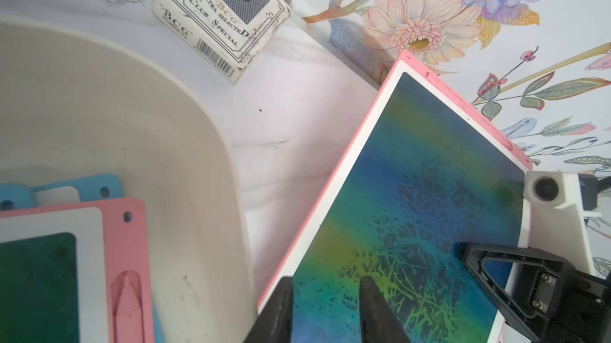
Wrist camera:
> A caption banner slides in from one edge of the photo. From which edge, top or bottom, must it come to cover the white card pack before the pink-framed tablet?
top
> Starting a slow downward pan at the top of the picture, which would a viewer see before the other: the white card pack or the pink-framed tablet?
the white card pack
> From the camera's view, which side of the pink-framed tablet should I push, left or right, to slide it away from the white card pack?
left
> Quick one, camera's view: which side of the pink-framed tablet is closer to the gripper, left or right?
left
